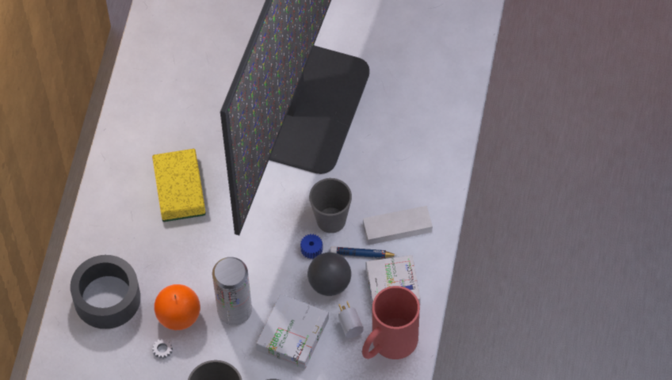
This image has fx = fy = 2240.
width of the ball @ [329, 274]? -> It's about 0.06 meters across.
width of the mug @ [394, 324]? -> It's about 0.07 meters across.
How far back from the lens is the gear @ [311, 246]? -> It's about 3.43 meters away.
